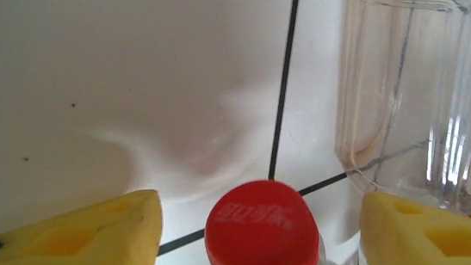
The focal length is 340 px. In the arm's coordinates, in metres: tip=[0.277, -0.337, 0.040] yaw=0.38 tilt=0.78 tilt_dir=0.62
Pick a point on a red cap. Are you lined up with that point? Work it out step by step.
Red cap: at (262, 232)
Where the gripper would land if lowered straight down: (197, 166)
Gap right in the image ≈ -0.011 m (measured in the arm's xy plane; from this camera angle, the point appears right of the landing spot)
Gap up in the image ≈ 0.005 m (measured in the arm's xy plane; from this camera angle, the point appears below the landing spot)
Image right, in the arm's axes = (cos(yaw), sin(yaw)) = (cos(0.38), sin(0.38)) = (0.929, 0.371)
Image up, in the arm's axes = (-sin(yaw), cos(yaw)) = (-0.371, 0.929)
Move = gap right × image right + gap up × image up = -0.011 × (0.929, 0.371) + 0.005 × (-0.371, 0.929) = (-0.012, 0.001) m
Target = tip + move = (0.277, -0.337) + (-0.012, 0.001) = (0.265, -0.336) m
Length of the move = √((-0.012)² + 0.001²) = 0.012 m
Lined up (within 0.02 m)? 0.012 < 0.02, so yes
